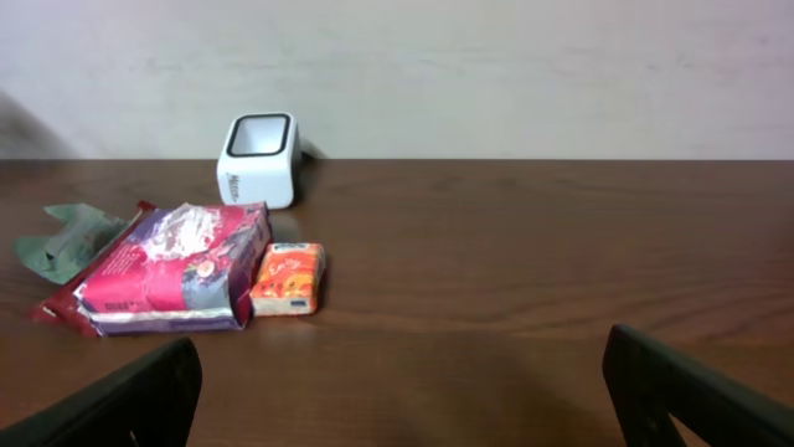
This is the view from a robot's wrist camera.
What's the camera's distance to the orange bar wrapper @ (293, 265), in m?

~0.343 m

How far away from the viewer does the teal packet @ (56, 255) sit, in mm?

~359 mm

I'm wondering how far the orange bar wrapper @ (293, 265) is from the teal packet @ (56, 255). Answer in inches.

~8.6 in

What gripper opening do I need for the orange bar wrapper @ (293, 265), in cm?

~5.2 cm

